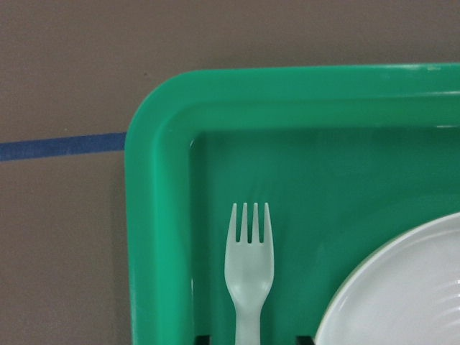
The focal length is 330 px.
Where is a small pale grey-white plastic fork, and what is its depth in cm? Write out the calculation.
Pixel: (249, 260)
Endpoints: (225, 273), (273, 273)
Apparent span = 273 - 225 = 48 px
Real span ≈ 2.4 cm
Distance from the camera = focal length * real span / apparent span = 330 * 2.4 / 48 = 16.5 cm
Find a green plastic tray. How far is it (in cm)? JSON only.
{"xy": [348, 149], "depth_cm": 17.6}
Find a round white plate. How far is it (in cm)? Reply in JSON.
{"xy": [399, 298], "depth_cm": 17.2}
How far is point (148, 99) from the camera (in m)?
0.15
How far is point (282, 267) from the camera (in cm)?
18.1
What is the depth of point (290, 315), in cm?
18.3
